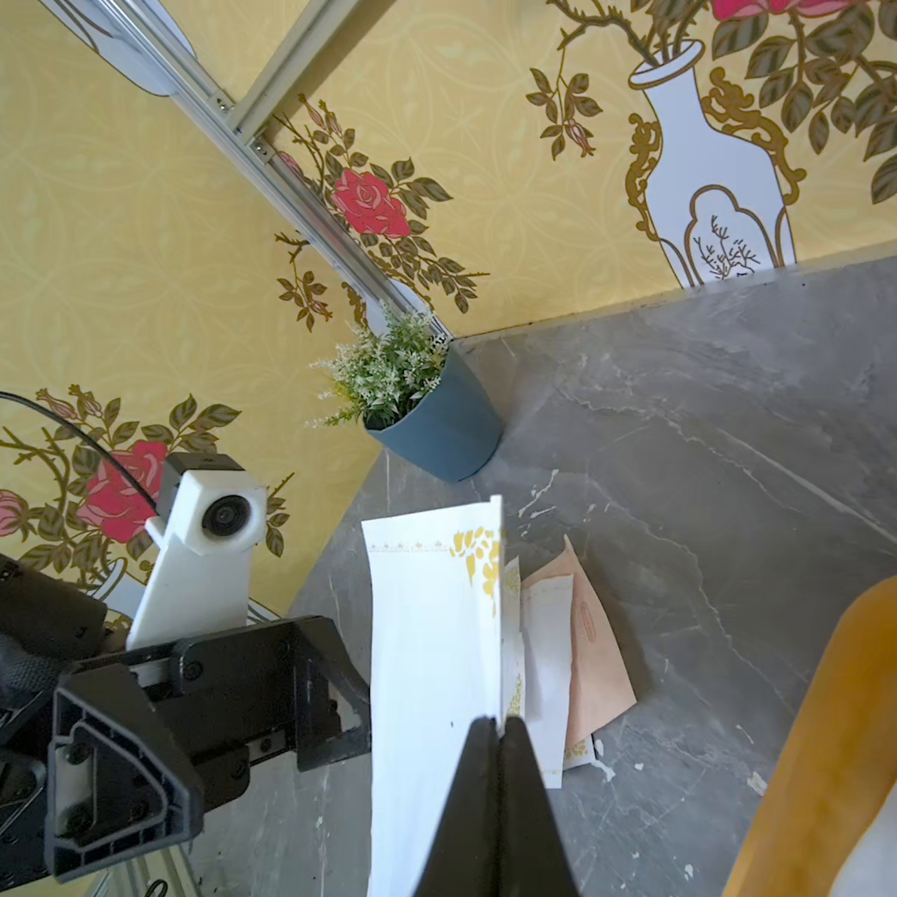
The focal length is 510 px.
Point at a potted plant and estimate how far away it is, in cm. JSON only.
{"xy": [403, 381], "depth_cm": 53.0}
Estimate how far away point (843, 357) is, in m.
0.406
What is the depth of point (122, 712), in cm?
17.1
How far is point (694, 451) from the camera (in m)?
0.439
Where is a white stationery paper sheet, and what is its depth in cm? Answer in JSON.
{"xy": [549, 595], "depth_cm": 42.5}
